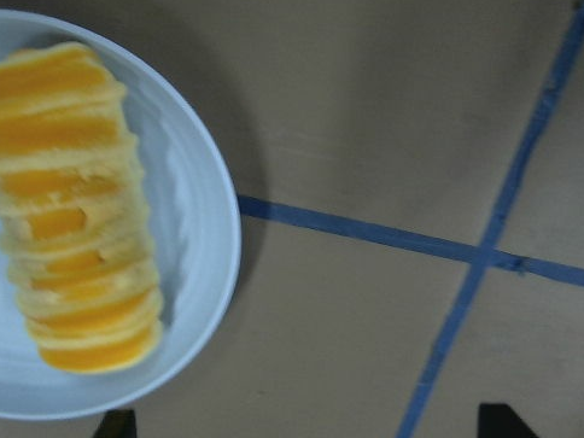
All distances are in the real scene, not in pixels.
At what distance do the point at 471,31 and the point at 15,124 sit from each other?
0.662 ft

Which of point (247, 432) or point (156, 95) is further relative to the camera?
point (247, 432)

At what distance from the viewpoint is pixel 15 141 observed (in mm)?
211

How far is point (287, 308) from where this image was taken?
0.30 metres

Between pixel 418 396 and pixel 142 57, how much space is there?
0.24m

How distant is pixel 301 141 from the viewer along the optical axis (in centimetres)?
27.1

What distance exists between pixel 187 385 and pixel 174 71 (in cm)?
17.2

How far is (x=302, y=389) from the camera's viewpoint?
1.058 feet

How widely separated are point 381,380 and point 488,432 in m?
0.19

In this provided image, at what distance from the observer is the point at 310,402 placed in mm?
326

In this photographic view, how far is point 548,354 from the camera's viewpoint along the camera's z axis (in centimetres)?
33.3

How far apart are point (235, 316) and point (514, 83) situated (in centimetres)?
18.2

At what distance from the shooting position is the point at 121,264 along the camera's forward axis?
238mm

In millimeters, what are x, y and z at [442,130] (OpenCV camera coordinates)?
(73, -43, 277)

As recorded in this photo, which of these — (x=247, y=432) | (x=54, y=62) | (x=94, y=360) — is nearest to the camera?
(x=54, y=62)

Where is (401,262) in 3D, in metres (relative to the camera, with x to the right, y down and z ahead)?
(0.058, 0.023, 0.301)

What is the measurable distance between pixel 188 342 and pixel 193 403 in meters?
0.06

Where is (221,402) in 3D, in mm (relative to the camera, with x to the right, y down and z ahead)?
(-40, 105, 320)

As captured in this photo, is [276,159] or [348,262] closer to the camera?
[276,159]

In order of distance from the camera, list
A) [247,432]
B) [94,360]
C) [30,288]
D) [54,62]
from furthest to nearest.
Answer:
[247,432], [94,360], [30,288], [54,62]

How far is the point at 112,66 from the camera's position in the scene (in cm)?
22.8

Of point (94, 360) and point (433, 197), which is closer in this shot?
point (94, 360)

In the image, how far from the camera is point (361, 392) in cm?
32.8
